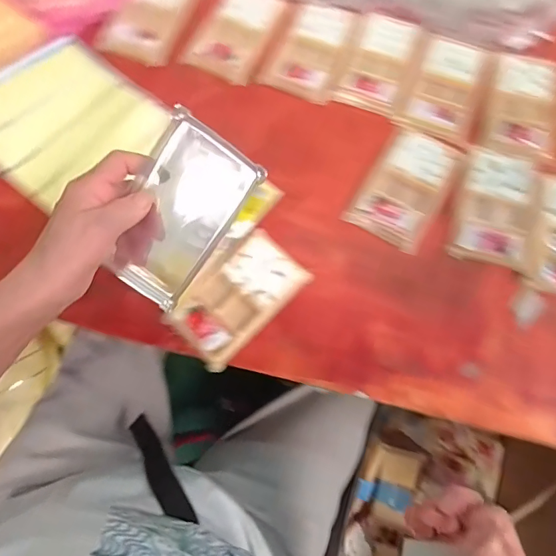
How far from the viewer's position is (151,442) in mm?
485

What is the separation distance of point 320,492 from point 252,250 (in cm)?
32.4

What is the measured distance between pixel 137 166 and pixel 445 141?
346mm

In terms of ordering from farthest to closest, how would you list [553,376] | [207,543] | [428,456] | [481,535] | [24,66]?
1. [428,456]
2. [24,66]
3. [553,376]
4. [207,543]
5. [481,535]

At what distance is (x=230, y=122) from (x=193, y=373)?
0.729 m

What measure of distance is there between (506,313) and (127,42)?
1.799ft

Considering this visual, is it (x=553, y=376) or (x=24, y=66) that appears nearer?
(x=553, y=376)

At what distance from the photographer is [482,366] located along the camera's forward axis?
16.70 inches

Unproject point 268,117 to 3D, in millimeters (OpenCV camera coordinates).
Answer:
(-11, -189, 498)

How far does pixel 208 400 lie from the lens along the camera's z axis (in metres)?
1.040

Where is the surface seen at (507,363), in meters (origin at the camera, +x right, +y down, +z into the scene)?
(0.229, 0.085, 0.422)

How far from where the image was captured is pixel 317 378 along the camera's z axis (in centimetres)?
42.1

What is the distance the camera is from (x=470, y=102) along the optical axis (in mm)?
498

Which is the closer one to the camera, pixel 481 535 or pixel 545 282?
pixel 481 535

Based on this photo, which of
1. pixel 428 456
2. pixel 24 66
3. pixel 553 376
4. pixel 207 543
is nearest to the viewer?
pixel 207 543

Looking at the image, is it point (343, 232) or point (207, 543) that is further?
point (343, 232)

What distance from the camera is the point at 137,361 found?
2.043 feet

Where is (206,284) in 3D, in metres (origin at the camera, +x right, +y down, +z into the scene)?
(-0.074, 0.007, 0.438)

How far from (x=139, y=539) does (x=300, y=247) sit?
30.5 centimetres

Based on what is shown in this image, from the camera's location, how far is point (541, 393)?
0.411 m

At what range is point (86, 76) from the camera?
0.508 meters

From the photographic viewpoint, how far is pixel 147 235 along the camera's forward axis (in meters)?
0.362

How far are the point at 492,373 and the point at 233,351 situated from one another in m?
0.259
